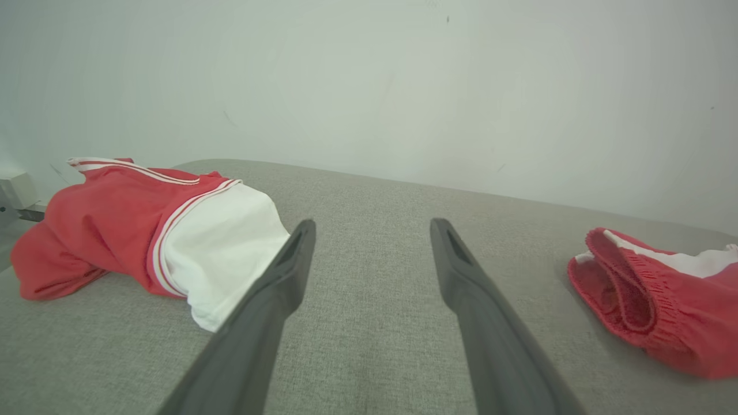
Check: the shorts located at (639,299) nearer than 90 mm to camera? Write 1 for yes and 0 for no.

0

which is nearer, the surface at (189,46) or the surface at (681,342)

The surface at (681,342)

what is the distance from camera to the surface at (217,17) minus the distance to the surface at (406,205)
Answer in mm.

122 mm

Estimate the true distance between the surface at (406,205) and the shorts located at (639,299). Answer in mm.

238 mm

How far is the surface at (516,128) from me, looking through this camera? Answer in mm.

555 mm

Which is further off, the surface at (422,221) or the surface at (599,115)?

The surface at (599,115)

